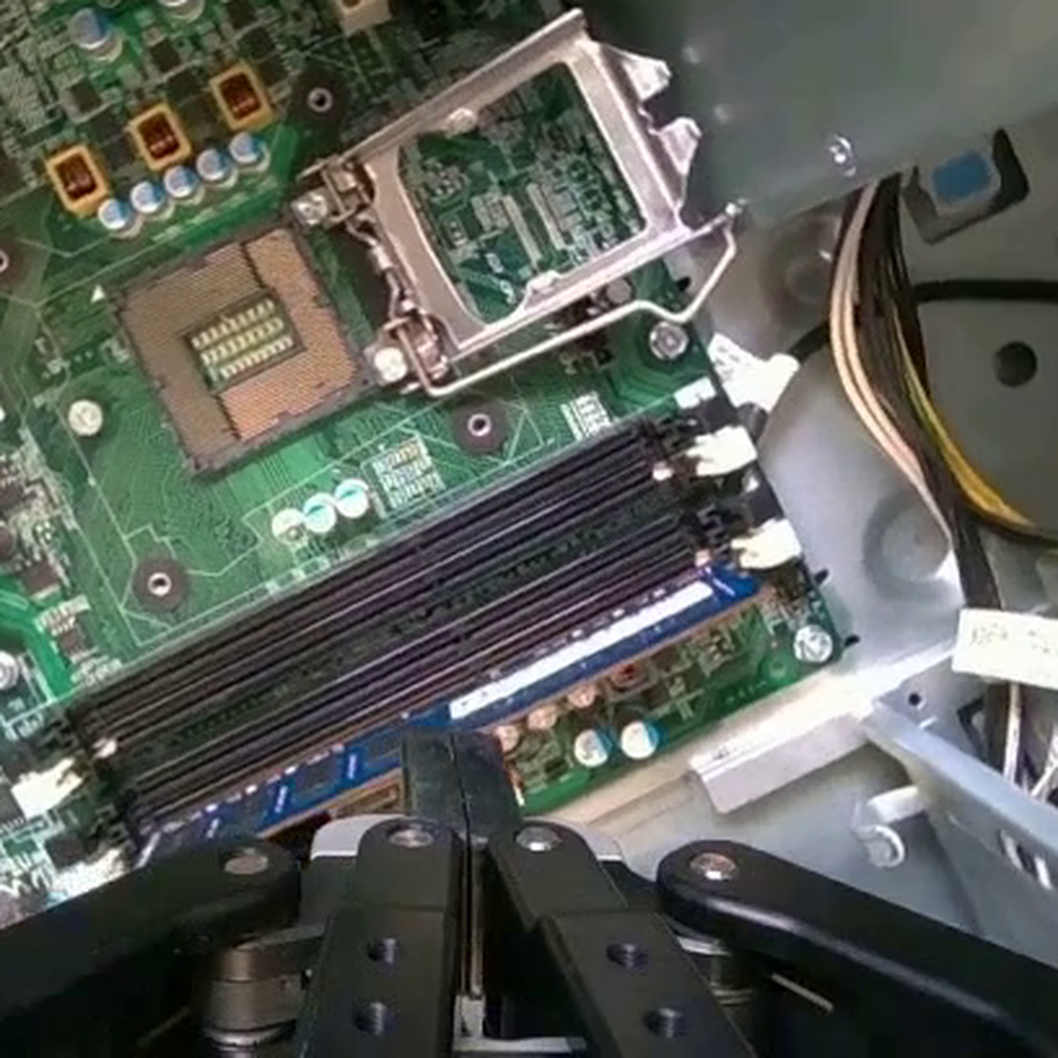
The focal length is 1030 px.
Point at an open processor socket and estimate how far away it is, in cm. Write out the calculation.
Position in the image: (237, 346)
Edges: (200, 258), (284, 433)
Size in pixels = sqrt((284 - 200)^2 + (433 - 258)^2) = 194 px
Actual size ≈ 4.0 cm
Depth = focal length * actual size / size in pixels = 1030 * 4.0 / 194 = 21.2 cm
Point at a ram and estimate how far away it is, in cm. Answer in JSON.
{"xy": [613, 646], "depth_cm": 18.6}
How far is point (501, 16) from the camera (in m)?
0.212
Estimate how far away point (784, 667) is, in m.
0.221
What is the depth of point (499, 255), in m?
0.215
